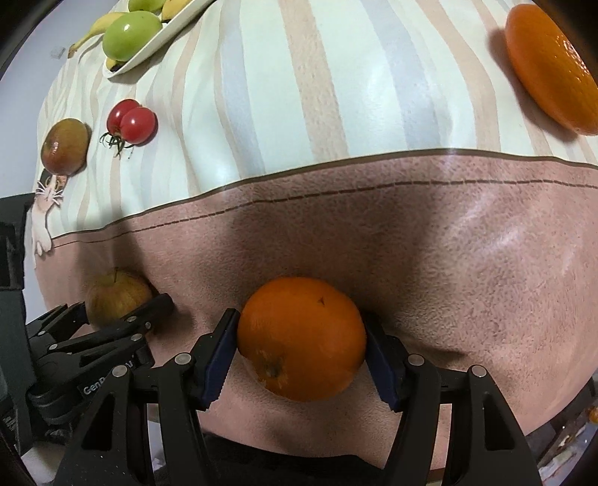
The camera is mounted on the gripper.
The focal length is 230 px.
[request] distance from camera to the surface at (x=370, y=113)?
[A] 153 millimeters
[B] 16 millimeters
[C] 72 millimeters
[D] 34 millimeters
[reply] [C]
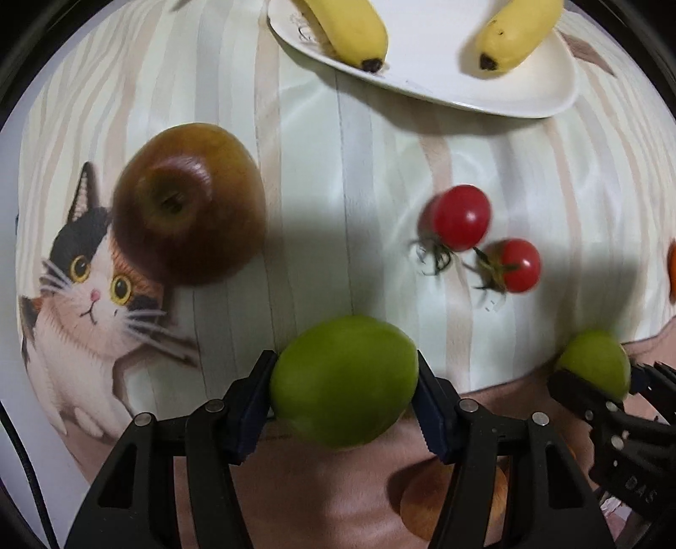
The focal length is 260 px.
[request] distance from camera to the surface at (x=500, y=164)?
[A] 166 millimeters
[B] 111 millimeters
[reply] [B]
